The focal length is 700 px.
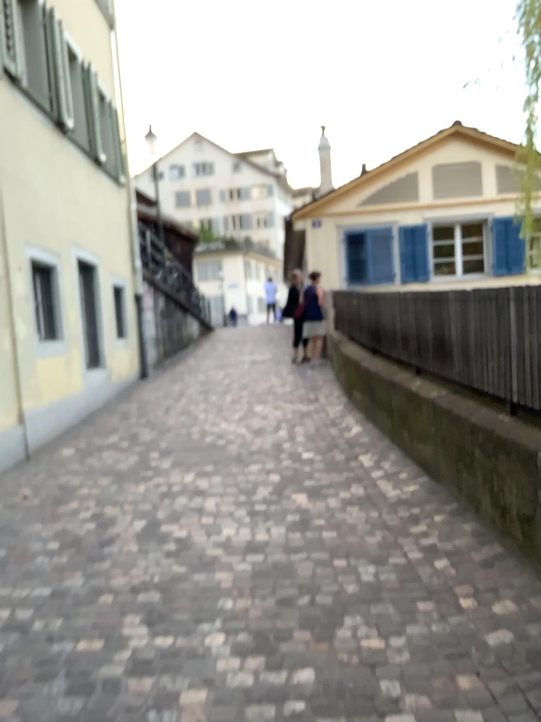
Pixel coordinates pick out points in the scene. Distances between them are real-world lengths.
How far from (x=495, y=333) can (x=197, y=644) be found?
7.15 ft

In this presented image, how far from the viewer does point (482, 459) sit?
3.78 meters

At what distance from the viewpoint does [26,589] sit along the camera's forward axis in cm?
327

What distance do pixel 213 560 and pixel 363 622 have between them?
94 centimetres

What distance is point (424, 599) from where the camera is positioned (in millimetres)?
3045

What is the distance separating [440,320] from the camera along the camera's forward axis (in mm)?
4719

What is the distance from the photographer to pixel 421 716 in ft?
7.40

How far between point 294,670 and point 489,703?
672mm

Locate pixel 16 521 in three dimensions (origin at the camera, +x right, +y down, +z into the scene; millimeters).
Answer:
(-1504, 949, 4175)

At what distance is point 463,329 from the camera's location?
4.24m

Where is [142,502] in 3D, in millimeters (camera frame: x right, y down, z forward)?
(-818, 901, 4501)

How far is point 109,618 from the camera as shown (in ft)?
9.75

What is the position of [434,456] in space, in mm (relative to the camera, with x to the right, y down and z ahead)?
(1110, 647, 4741)

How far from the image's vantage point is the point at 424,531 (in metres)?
3.82

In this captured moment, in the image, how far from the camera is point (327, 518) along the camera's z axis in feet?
13.5
